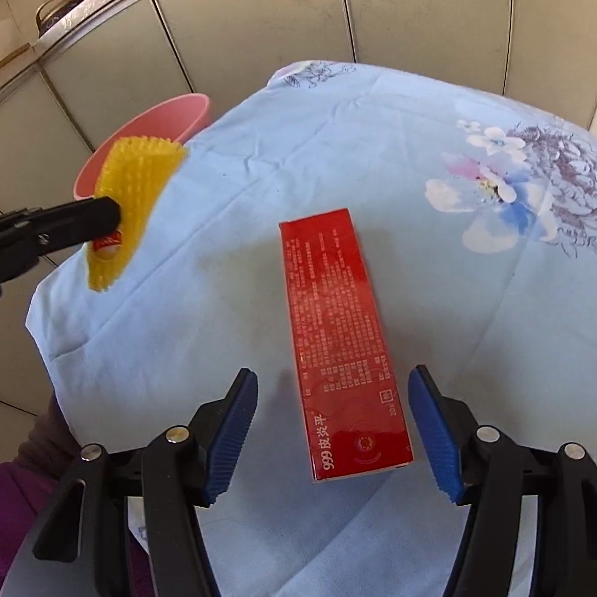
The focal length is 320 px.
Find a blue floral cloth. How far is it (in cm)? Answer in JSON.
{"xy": [485, 338], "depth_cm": 14.9}
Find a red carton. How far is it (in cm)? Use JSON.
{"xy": [342, 343], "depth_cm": 13.2}
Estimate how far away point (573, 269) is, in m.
0.157
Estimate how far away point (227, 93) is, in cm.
62.5
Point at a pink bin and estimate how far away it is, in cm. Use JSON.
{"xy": [152, 118], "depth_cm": 38.5}
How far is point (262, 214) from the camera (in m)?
0.217
